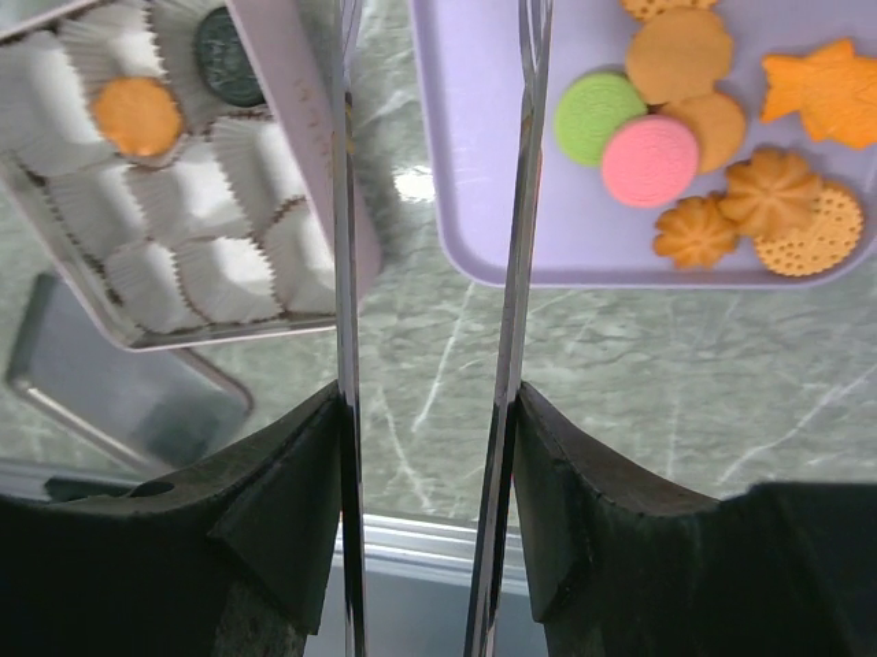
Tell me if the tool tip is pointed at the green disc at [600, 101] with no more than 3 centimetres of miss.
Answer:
no
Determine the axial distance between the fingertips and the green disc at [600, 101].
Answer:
about 16.2 centimetres
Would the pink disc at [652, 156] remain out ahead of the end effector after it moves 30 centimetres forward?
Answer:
no
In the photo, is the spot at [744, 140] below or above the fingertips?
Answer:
above
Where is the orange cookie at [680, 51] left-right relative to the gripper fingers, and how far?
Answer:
right 10.1 centimetres
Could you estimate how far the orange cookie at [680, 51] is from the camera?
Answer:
about 22.2 centimetres
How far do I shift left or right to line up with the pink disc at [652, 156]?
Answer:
right 10.1 centimetres
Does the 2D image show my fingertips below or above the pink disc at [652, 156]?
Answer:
below
